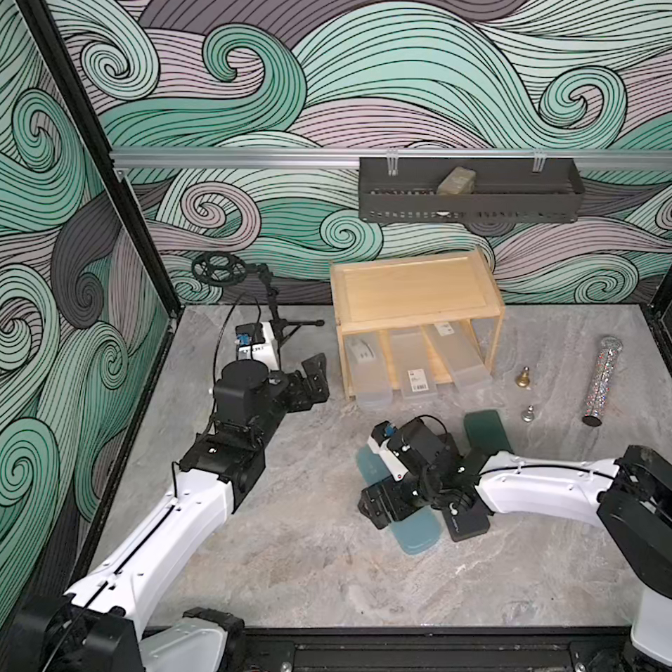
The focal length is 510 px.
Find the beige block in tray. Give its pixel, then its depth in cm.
(459, 181), 92.8 cm
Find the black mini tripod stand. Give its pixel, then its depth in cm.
(215, 268), 95.0 cm
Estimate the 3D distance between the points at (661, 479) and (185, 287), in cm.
110.6
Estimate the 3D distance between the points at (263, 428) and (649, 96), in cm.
86.1
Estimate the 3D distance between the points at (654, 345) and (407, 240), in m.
0.612
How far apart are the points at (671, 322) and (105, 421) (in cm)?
127.5
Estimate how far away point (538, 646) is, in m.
0.779
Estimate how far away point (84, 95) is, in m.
0.886
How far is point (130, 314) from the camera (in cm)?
109.6
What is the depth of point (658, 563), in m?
0.473
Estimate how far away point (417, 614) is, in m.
0.802
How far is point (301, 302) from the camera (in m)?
1.266
